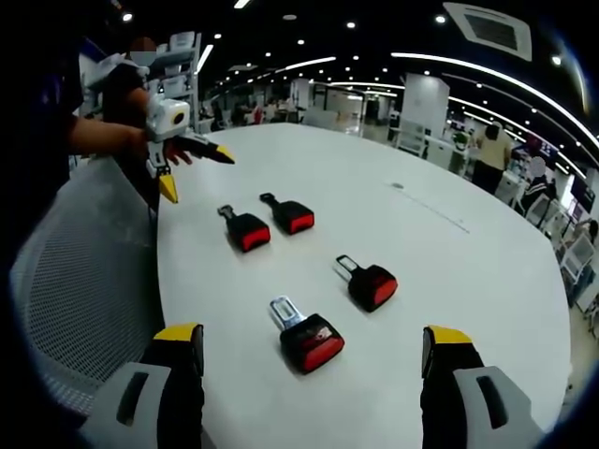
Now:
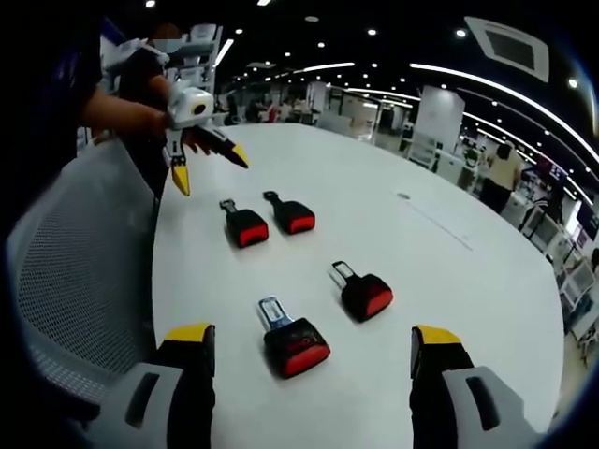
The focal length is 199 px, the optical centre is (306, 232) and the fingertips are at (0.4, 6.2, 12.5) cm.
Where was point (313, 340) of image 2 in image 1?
[327, 334]
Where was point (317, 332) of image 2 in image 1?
[331, 326]
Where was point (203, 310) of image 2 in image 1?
[215, 316]
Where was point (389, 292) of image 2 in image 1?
[394, 280]
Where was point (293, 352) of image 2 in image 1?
[309, 347]
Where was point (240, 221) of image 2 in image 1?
[240, 226]
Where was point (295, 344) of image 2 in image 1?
[310, 340]
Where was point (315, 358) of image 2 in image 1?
[331, 351]
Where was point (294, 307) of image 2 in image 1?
[304, 304]
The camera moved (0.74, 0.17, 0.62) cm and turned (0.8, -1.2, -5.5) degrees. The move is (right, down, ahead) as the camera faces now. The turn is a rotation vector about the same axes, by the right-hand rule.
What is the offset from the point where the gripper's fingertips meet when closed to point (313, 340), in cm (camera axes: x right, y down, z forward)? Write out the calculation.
Match in image 1: (327, 334)
Lens distortion: too large to triangulate
Depth ≈ 15.8 cm
Right of the camera ≈ 0.6 cm
Down from the camera ≈ 9.6 cm
Offset = (right, down, depth) − fingertips = (0.6, 9.6, 15.8) − (0.4, 6.2, 12.5) = (0.2, 3.4, 3.3) cm
If I closed now, would that point be between the fingertips? no
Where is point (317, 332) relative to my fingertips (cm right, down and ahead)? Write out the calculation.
Match in image 1: (331, 326)
Lens distortion: small
With the camera's turn undone = (331, 326) rotated by (-0.8, 1.2, 5.5) degrees = (326, 332)
Disparity in x = 326 − 317 = 9 px, too small to triangulate
Depth ≈ 16.8 cm
Right of the camera ≈ 1.0 cm
Down from the camera ≈ 9.3 cm
Offset = (right, down, depth) − fingertips = (1.0, 9.3, 16.8) − (0.4, 6.2, 12.5) = (0.6, 3.1, 4.3) cm
If I closed now, would that point be between the fingertips? no
